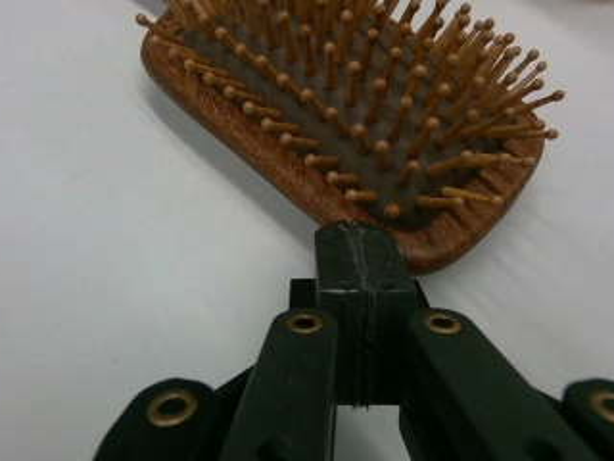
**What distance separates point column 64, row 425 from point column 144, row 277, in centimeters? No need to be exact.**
It's about 4 cm.

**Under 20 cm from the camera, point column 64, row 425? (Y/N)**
Y

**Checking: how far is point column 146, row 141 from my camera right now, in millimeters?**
It's roughly 133 mm from the lens.

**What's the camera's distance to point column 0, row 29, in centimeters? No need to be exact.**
Roughly 15 cm.

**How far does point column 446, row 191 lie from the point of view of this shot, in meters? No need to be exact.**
0.10 m or so.

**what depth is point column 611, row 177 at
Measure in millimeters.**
142 mm.

